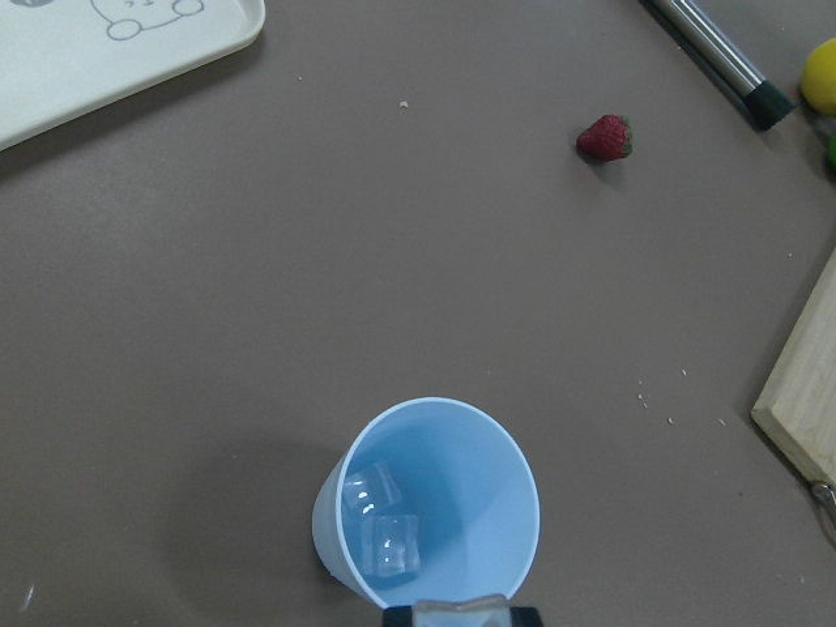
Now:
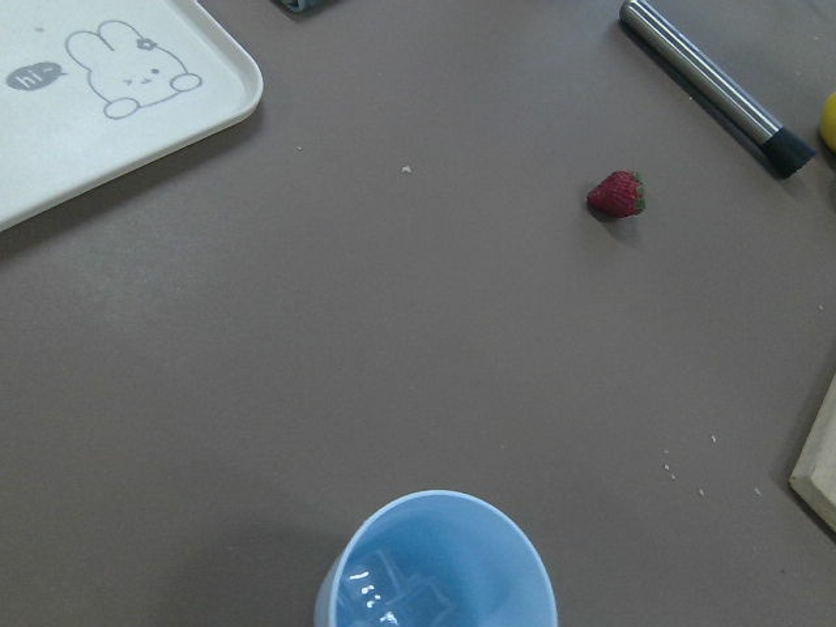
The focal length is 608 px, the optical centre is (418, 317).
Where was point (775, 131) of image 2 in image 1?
[758, 83]
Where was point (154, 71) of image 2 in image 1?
out of view
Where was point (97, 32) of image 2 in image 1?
out of view
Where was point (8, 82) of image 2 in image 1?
out of view
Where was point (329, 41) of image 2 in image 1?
out of view
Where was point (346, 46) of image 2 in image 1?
out of view
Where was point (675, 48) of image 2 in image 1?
out of view
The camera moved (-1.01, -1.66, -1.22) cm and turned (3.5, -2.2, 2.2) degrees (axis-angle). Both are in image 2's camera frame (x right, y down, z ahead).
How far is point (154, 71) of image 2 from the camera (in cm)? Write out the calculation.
In image 1: out of view, so can't triangulate
Depth ≈ 36.5 cm
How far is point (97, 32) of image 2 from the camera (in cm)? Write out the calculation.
In image 1: out of view, so can't triangulate
Depth ≈ 36.6 cm
